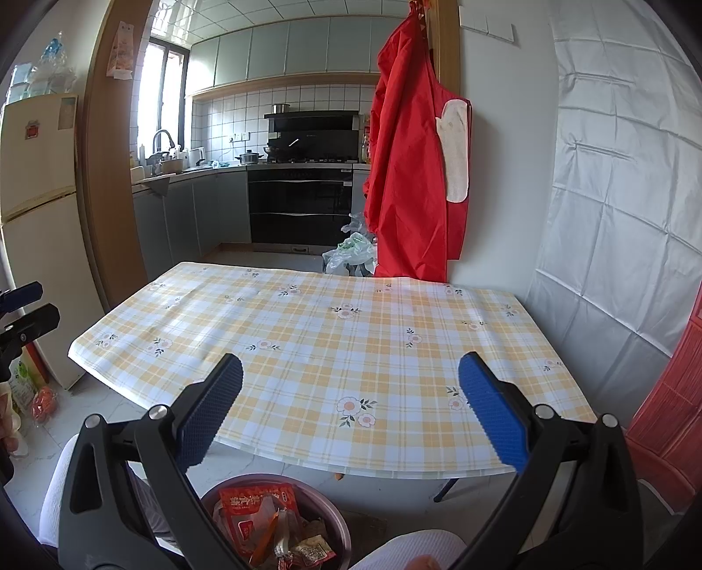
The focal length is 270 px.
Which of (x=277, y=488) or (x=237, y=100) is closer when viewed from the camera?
(x=277, y=488)

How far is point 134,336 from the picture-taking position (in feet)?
1.60

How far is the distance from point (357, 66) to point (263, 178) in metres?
1.30

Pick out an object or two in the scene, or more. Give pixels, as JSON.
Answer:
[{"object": "bin", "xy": [338, 526]}, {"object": "wrappers", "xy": [263, 513]}]

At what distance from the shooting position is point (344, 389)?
0.44 metres

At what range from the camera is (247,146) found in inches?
97.03

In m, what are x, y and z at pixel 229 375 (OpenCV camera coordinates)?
(-0.048, 0.037, 0.094)

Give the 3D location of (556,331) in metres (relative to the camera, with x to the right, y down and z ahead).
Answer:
(0.664, 0.165, 0.683)

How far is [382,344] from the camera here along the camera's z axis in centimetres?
55.2

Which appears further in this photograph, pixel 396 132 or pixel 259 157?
pixel 259 157

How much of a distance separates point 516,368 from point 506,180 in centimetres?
51.8

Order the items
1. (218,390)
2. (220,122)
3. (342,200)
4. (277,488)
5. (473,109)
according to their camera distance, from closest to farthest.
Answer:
(218,390) < (277,488) < (473,109) < (342,200) < (220,122)

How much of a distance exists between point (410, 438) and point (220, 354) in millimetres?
390

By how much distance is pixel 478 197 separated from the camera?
2.265 ft

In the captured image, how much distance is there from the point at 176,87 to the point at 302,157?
1.73 meters

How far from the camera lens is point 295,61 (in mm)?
1787

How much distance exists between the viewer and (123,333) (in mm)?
492

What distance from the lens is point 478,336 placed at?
575 millimetres
